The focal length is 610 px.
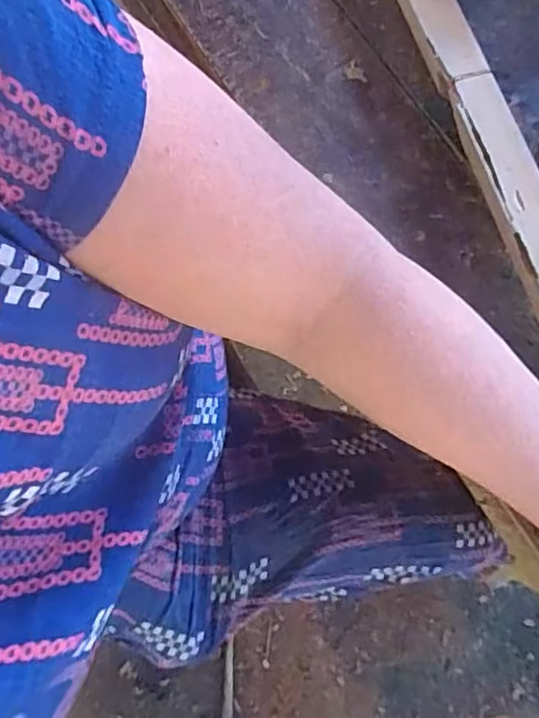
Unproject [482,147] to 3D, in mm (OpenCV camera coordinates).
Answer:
(146, -146, 398)

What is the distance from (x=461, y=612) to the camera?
102.9cm

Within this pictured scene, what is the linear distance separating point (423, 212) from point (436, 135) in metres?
0.063

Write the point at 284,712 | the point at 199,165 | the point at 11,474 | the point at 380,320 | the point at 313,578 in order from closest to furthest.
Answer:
the point at 199,165
the point at 11,474
the point at 380,320
the point at 313,578
the point at 284,712

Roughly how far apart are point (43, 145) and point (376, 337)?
0.143 m

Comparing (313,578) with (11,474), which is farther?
(313,578)

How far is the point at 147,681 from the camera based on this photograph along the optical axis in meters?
1.073

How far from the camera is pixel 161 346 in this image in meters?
0.247

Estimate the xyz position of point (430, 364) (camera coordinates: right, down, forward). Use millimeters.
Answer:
(65, 0, 249)

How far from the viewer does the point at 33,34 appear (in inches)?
5.46

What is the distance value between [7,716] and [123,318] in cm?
13.4

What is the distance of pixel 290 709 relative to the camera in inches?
40.98

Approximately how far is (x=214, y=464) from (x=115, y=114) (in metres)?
0.303

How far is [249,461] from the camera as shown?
0.480 metres

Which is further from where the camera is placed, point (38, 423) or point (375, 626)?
point (375, 626)

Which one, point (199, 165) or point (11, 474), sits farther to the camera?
point (11, 474)

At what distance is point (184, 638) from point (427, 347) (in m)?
0.313

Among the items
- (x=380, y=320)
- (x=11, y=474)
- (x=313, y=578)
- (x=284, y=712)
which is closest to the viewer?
(x=11, y=474)

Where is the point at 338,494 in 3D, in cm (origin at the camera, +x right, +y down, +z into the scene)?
(5.1, 9.6, 48.2)

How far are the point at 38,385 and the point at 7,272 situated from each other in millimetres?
41

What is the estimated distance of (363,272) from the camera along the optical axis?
229 millimetres

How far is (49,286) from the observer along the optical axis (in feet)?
0.593

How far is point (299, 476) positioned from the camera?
483 millimetres
